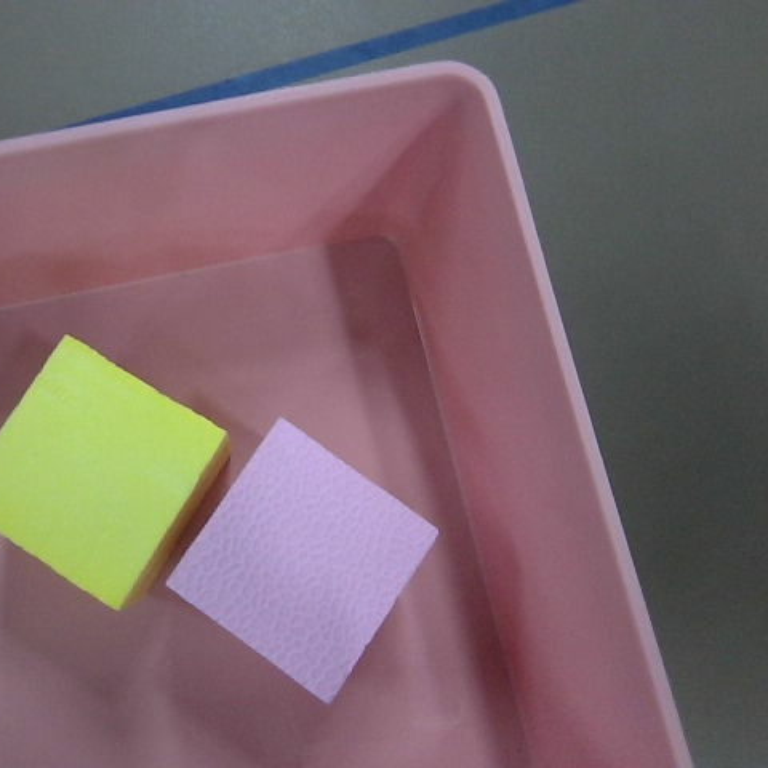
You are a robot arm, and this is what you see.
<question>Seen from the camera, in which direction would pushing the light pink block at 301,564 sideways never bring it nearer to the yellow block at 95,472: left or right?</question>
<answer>right</answer>
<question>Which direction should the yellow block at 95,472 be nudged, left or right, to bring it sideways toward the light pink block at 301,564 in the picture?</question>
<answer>right</answer>
